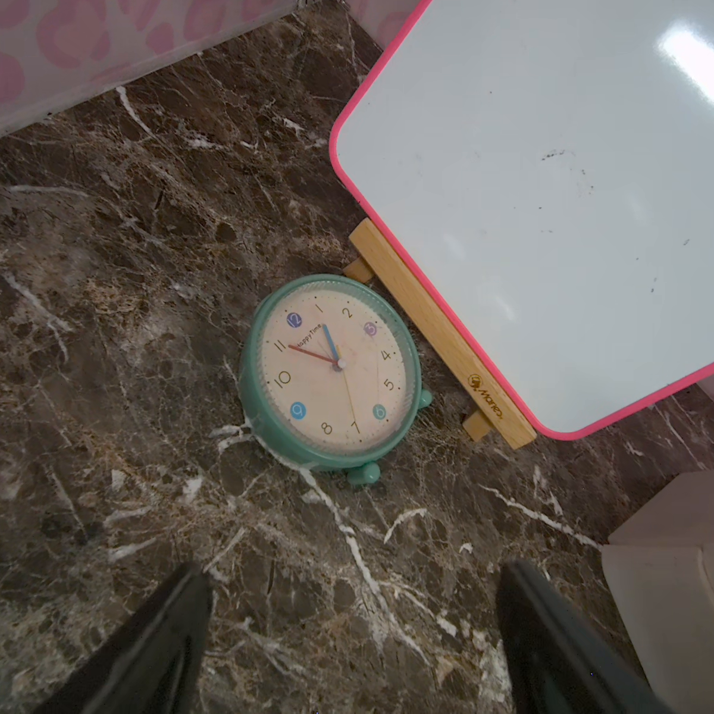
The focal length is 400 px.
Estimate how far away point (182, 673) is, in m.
0.081
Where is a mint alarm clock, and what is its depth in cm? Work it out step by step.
Pixel: (330, 370)
Endpoints: (252, 322), (408, 430)
Span in pixels = √((408 − 252)² + (430 − 322)²) = 190 px
Real span ≈ 12.0 cm
Depth = focal length × real span / span in pixels = 400 × 12.0 / 190 = 25.3 cm
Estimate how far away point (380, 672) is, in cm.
24.5
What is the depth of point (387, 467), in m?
0.293
